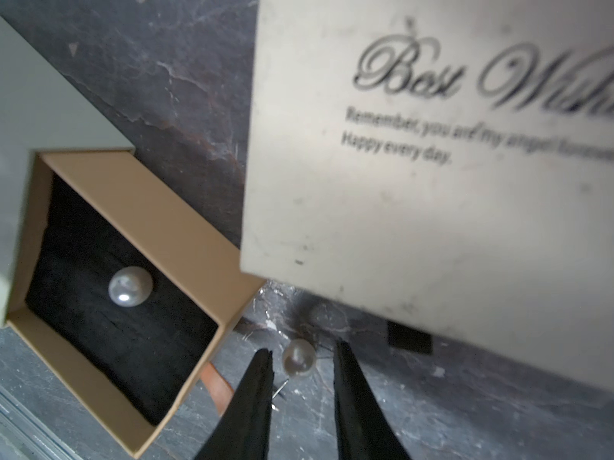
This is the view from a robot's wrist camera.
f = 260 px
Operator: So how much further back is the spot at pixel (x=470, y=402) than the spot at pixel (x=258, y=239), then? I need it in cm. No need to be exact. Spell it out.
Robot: four centimetres
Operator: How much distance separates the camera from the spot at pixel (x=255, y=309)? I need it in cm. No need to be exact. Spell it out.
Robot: eleven centimetres
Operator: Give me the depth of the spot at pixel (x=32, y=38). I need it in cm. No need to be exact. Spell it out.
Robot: eleven centimetres
